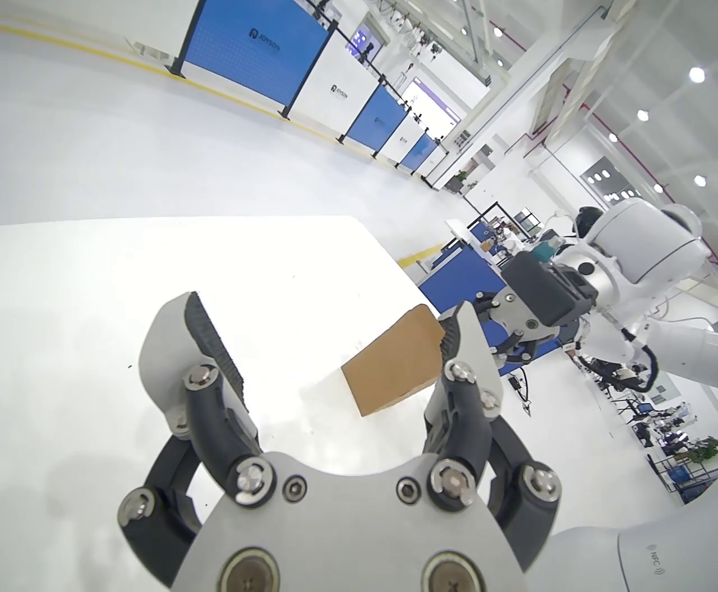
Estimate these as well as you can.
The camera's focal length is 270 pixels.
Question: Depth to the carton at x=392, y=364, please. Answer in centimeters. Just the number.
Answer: 34.9

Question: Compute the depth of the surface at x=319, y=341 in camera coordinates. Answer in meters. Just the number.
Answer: 0.421

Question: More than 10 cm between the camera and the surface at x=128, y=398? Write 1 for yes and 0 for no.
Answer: 1

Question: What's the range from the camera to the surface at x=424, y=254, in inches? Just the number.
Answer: 140.2

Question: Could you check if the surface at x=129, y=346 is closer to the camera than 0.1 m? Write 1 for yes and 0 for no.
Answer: 0

